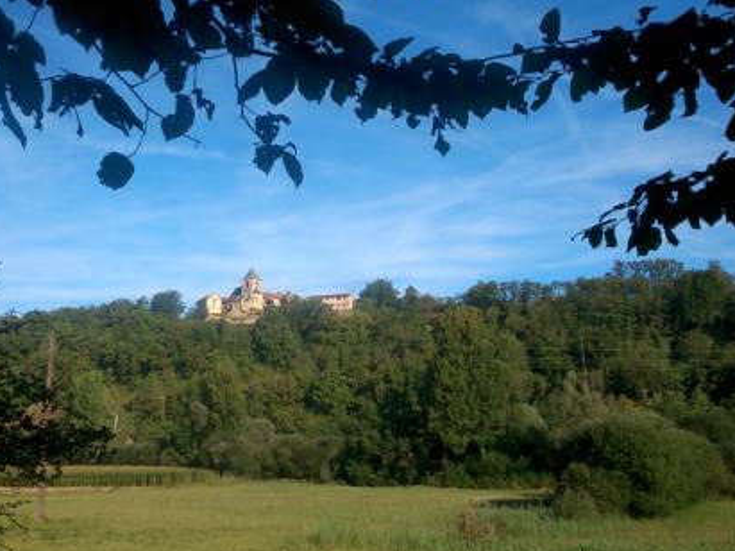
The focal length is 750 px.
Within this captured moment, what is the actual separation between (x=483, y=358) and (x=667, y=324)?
66.9 ft

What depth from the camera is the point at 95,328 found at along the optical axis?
56731 millimetres

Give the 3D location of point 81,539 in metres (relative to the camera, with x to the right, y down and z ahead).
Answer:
(-6.71, 6.20, 17.21)

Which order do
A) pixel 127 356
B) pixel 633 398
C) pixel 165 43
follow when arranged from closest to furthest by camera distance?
pixel 165 43 < pixel 633 398 < pixel 127 356

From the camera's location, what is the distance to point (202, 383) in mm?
49980

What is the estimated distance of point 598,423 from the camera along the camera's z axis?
24678mm

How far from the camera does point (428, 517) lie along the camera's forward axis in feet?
69.8

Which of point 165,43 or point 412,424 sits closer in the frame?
point 165,43

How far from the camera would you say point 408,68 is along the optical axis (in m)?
2.48

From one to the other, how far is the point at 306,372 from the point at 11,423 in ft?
168

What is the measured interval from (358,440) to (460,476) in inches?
245

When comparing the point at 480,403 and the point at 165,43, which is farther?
the point at 480,403

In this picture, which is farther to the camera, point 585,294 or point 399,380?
point 585,294

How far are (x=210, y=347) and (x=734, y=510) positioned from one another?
47961mm

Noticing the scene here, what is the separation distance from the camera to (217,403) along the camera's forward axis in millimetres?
48923

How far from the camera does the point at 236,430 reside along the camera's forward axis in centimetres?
4796

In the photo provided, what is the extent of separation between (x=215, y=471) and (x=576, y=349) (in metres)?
26.7

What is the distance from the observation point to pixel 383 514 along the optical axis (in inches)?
890

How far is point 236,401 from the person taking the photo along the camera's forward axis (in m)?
49.2

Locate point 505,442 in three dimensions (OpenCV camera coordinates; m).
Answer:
(6.86, 8.38, 38.46)

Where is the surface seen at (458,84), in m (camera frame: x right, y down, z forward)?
(0.30, -0.63, 2.52)

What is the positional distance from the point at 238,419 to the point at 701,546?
121 ft

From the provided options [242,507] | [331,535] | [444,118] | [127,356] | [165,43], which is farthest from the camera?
[127,356]
